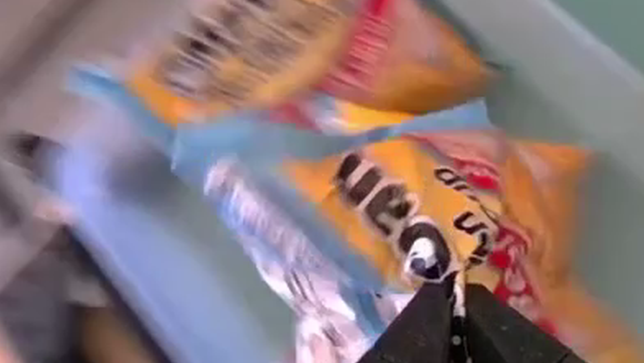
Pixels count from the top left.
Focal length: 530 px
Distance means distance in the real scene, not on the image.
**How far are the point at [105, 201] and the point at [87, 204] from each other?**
The distance is about 12 millimeters.

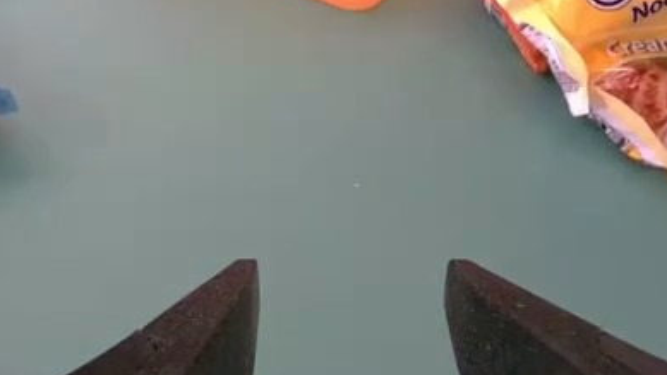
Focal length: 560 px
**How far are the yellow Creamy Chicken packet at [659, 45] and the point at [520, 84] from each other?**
The distance is about 63 millimeters.

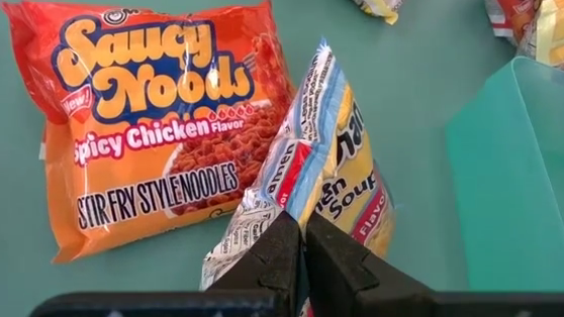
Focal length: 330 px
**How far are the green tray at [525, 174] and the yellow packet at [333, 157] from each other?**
The distance is about 136 millimeters.

